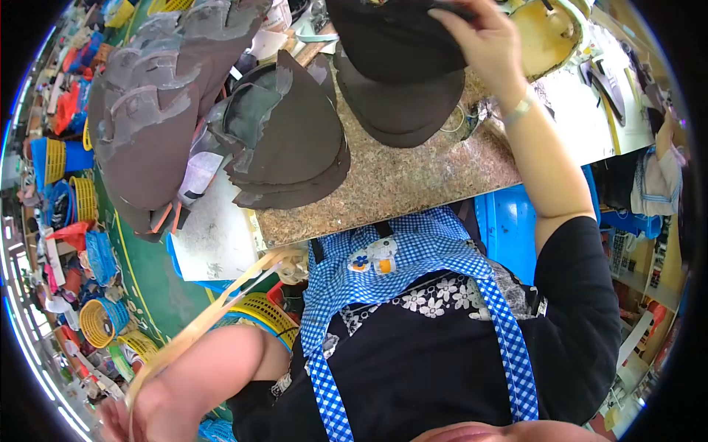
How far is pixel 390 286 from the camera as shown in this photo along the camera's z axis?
0.226 meters

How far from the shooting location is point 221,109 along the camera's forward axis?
0.930 feet

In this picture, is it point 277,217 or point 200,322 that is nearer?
point 200,322

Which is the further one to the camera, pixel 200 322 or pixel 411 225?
pixel 411 225

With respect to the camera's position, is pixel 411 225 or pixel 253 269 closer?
pixel 253 269

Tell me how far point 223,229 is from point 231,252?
44mm

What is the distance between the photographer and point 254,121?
299 millimetres

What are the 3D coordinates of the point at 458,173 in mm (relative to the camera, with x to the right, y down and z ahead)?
(171, -69, 316)

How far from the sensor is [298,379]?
0.177 meters

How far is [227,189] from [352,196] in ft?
0.679

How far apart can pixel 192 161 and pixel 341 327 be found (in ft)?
1.052

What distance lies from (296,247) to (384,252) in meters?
0.259

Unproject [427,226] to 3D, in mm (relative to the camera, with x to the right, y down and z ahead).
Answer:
(143, 13, 386)

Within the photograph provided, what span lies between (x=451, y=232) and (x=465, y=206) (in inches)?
3.51

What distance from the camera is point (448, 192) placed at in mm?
322

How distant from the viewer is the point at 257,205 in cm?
34.7

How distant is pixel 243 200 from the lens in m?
0.345

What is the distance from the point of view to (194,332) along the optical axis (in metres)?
0.188

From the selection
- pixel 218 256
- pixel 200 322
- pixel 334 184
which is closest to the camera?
pixel 200 322

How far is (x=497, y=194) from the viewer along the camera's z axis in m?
0.570

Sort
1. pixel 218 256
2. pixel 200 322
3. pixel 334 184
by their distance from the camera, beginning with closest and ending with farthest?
pixel 200 322 → pixel 334 184 → pixel 218 256

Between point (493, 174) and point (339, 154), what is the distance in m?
0.249

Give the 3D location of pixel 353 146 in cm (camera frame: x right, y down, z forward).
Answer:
(1.0, -10.6, 32.4)
